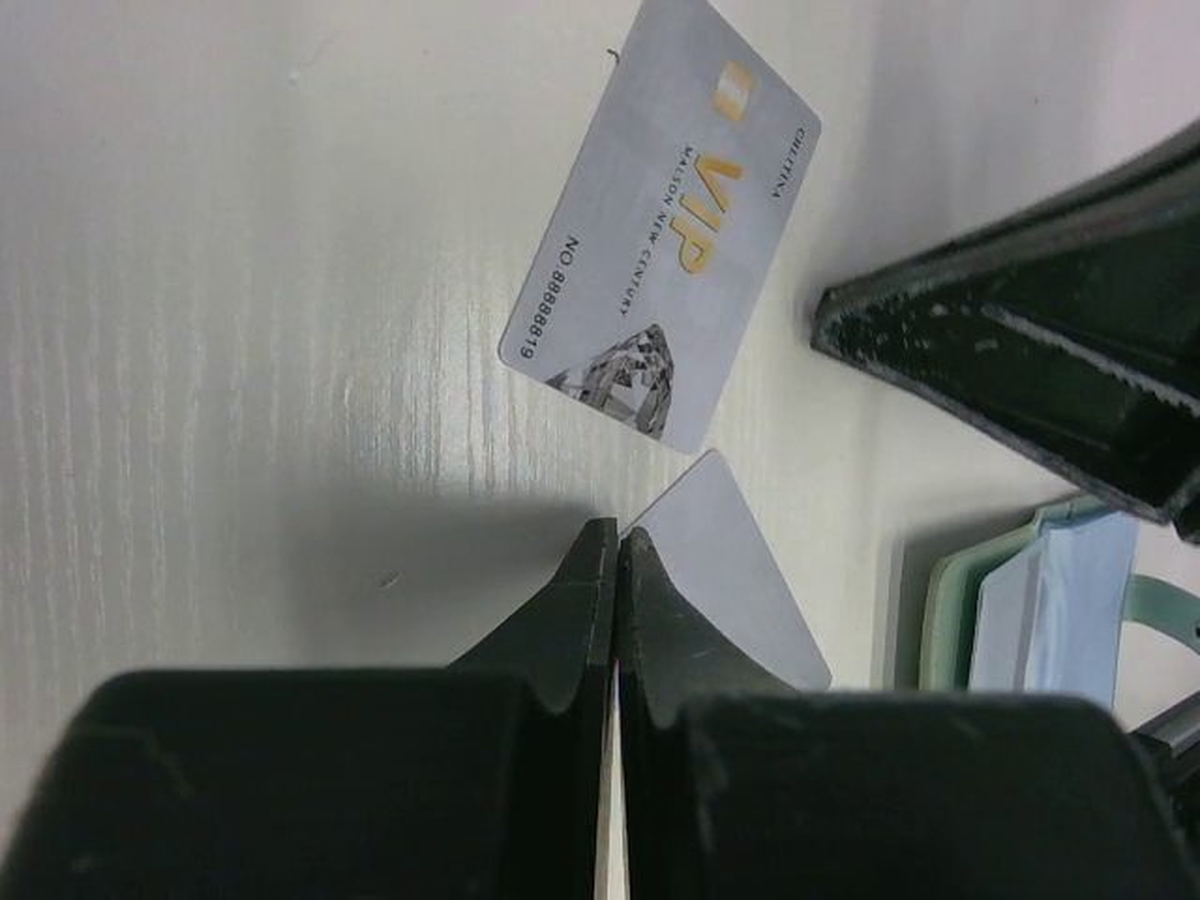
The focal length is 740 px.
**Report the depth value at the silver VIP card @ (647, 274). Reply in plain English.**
I'd estimate 15.0 centimeters.

